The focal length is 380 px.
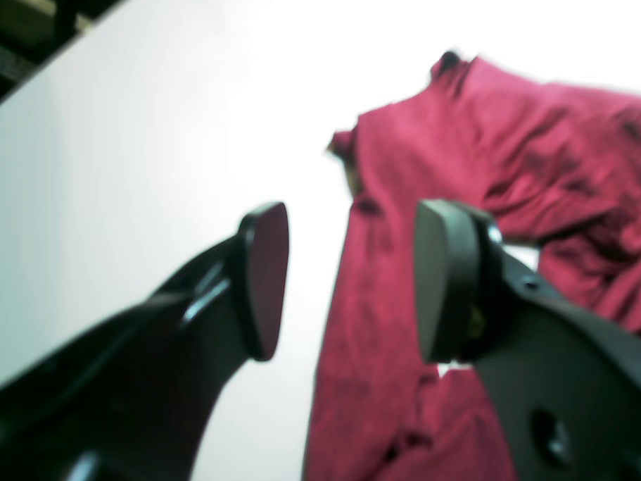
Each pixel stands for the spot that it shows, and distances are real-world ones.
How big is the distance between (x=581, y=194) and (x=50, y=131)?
0.406 metres

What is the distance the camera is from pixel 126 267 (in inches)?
9.87

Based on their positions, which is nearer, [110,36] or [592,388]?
[592,388]

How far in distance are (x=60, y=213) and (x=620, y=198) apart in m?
0.422

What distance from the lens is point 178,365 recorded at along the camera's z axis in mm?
72

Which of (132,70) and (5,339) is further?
(132,70)

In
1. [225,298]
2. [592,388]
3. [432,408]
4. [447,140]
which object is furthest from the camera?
[447,140]

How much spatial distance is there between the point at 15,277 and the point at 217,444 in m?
0.158

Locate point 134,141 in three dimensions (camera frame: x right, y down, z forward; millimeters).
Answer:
(-132, -71, 290)

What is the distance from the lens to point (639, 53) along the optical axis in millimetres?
379

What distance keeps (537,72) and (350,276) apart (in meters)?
0.279

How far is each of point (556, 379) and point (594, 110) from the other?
0.379 m

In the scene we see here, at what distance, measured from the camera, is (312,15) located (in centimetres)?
35.9

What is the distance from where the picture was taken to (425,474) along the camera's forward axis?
0.695 ft

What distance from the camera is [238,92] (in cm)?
31.5

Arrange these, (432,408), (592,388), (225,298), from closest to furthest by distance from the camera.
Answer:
(592,388), (225,298), (432,408)

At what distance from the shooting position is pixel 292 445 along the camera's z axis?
0.215m

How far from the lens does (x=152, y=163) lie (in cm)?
28.3

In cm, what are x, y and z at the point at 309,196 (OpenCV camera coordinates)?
(-0.7, -3.1, 27.9)

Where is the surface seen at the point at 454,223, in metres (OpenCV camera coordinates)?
(0.031, -0.004, 0.085)

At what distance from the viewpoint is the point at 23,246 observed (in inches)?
9.97

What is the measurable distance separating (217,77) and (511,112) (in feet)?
0.827
